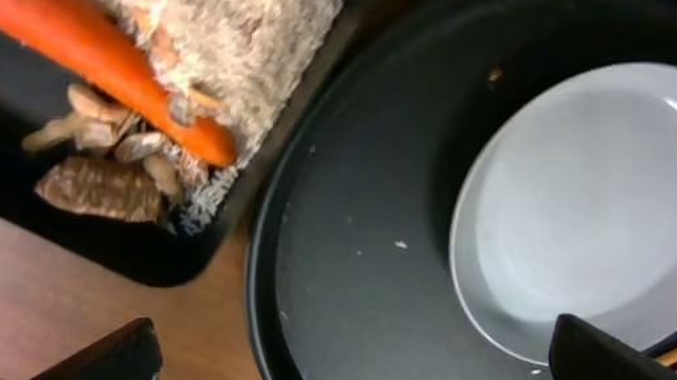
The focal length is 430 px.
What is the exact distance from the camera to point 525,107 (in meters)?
0.221

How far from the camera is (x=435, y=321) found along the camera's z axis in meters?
0.271

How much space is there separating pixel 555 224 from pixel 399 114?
118 millimetres

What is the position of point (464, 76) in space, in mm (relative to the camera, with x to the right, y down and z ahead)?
(68, -61, 227)

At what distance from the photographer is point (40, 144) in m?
0.217

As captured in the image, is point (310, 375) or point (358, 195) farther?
point (310, 375)

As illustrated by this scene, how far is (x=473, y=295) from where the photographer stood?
0.876ft

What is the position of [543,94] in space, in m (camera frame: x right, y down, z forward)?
(0.108, -0.050, 0.219)

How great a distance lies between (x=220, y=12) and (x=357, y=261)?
151 mm

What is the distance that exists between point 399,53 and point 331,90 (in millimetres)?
41

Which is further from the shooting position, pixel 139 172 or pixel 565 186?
pixel 565 186

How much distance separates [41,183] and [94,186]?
22mm

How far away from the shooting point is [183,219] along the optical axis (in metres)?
0.237

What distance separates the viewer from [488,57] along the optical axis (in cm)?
22.5

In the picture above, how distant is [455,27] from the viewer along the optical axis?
21.9 cm

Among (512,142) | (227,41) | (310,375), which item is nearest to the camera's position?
(227,41)

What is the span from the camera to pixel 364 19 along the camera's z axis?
0.704 ft

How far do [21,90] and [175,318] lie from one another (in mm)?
144

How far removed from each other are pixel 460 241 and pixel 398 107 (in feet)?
0.281

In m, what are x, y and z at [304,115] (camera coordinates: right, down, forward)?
(-0.016, -0.036, 0.208)

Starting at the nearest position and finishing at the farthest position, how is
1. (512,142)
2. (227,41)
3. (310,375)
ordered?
(227,41) → (512,142) → (310,375)

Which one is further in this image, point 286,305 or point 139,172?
point 286,305

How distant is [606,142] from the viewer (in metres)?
0.238
